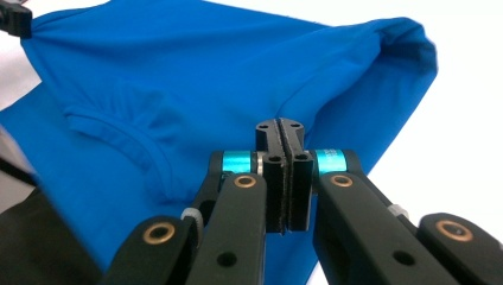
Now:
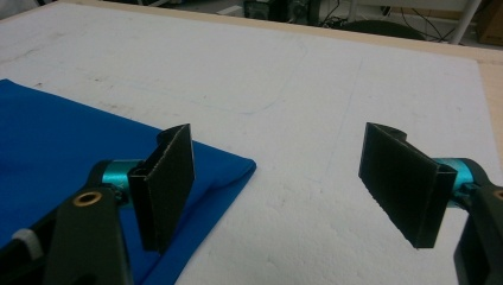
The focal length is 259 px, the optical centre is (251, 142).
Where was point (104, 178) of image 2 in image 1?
on the gripper
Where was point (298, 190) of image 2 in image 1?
out of view
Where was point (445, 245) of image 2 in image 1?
out of view
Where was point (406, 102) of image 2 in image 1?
out of view
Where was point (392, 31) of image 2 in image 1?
out of view
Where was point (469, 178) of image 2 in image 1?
on the gripper
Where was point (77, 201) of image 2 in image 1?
on the gripper
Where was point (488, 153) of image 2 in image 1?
out of view
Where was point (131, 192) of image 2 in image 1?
on the gripper
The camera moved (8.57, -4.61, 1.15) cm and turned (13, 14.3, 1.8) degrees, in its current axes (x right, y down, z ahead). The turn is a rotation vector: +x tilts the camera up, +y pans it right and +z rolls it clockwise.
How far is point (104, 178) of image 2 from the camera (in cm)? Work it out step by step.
In image 1: it moves with the camera, so can't triangulate
Estimated depth ~ 7.7 cm
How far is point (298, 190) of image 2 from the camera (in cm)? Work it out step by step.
In image 1: out of view, so can't triangulate
Estimated depth ~ 19.4 cm
